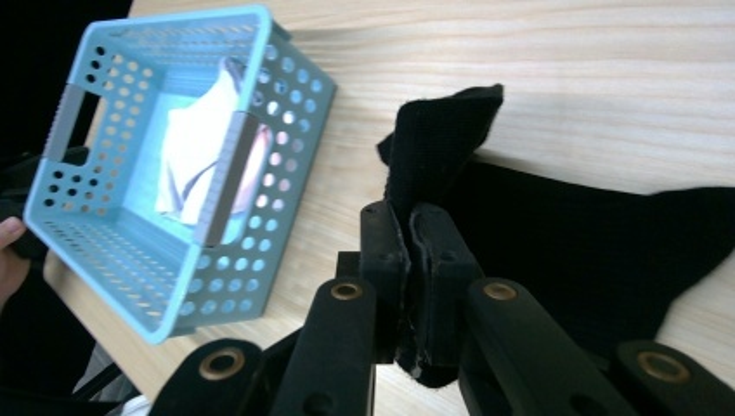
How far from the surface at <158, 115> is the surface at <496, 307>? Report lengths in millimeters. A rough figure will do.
about 466 mm

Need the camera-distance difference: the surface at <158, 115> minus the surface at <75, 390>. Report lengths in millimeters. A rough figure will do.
about -903 mm

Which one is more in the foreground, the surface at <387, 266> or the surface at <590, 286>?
the surface at <387, 266>

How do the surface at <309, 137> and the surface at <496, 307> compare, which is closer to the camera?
the surface at <496, 307>

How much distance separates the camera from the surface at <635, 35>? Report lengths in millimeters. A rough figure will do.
about 188 mm

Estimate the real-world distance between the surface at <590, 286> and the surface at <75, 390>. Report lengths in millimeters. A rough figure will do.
about 1740 mm

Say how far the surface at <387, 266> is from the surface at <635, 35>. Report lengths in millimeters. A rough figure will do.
about 197 mm

